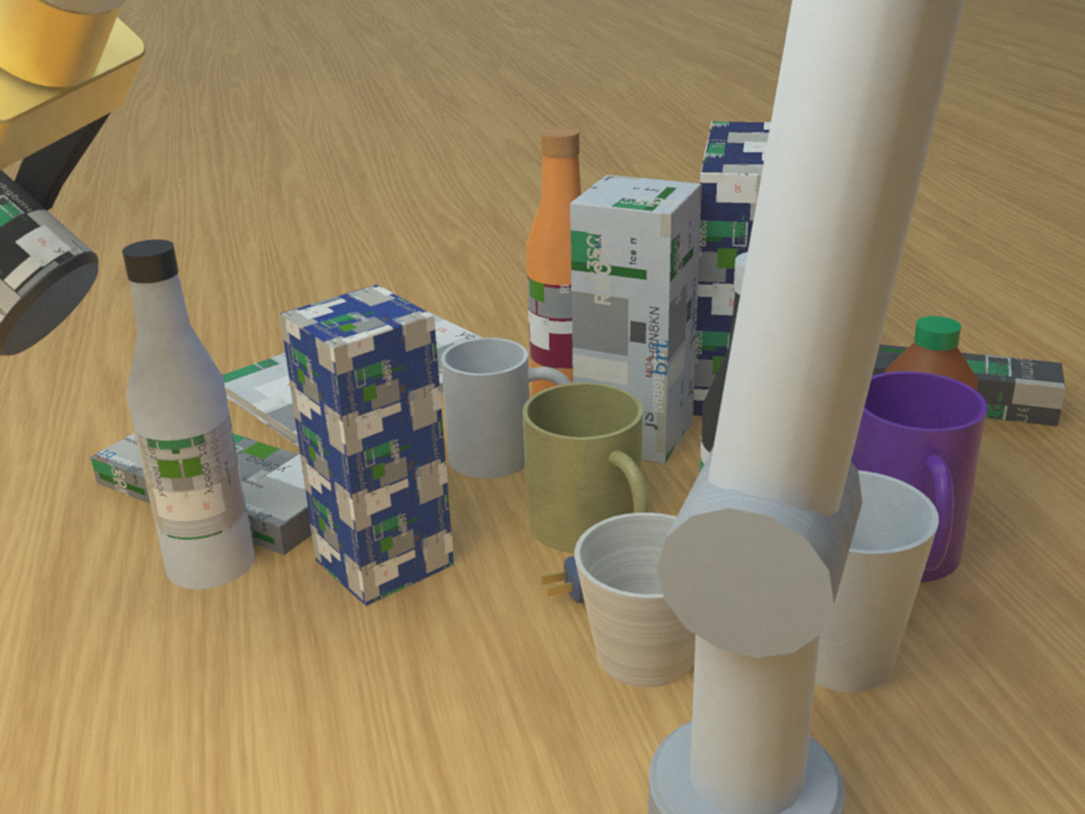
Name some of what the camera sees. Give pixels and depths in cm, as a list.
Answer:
- box [371, 439]: 71.2 cm

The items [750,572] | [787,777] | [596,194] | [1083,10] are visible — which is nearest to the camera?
[750,572]

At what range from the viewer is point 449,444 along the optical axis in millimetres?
904

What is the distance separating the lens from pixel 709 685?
1.732 feet

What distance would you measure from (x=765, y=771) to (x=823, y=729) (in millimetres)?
125

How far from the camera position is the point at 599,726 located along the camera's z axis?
2.154 feet

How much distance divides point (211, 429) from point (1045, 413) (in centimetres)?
64.8

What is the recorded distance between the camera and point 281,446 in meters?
0.949

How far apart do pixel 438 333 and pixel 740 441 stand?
675mm

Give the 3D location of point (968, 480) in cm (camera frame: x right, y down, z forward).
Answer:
(27.1, 4.7, 74.1)

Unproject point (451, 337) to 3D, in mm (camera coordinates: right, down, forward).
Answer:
(-86, -65, 1100)

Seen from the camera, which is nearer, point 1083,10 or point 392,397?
point 392,397

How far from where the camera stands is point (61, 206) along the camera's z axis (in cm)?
152.9

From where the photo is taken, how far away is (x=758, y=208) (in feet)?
1.411

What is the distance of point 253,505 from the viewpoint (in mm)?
825

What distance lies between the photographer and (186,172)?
1.652 metres

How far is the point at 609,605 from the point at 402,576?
17.6 centimetres

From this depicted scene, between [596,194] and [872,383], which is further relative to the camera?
[596,194]
